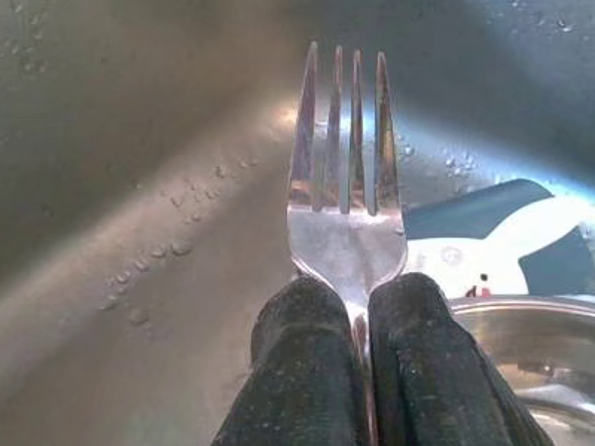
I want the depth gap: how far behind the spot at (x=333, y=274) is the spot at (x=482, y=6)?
0.155 metres

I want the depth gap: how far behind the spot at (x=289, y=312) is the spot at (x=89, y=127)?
0.179 metres

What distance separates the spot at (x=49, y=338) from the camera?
0.260 metres

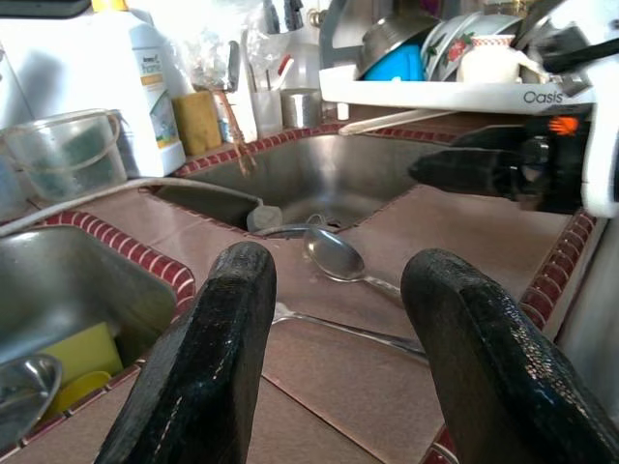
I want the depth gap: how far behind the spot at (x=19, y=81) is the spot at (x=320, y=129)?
0.275 metres

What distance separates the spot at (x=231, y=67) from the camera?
0.586 metres

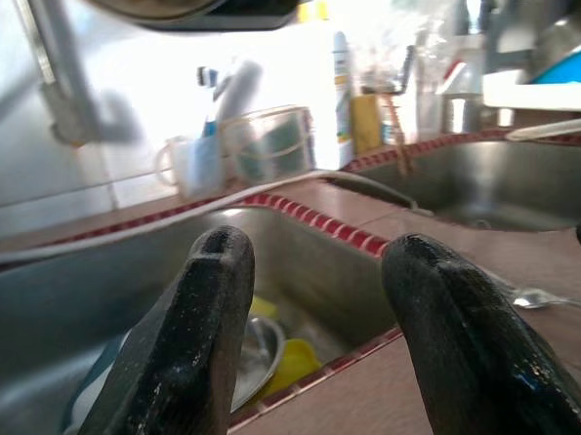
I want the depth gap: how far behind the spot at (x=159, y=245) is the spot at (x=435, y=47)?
0.114 metres

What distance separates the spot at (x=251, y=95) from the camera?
0.577 metres

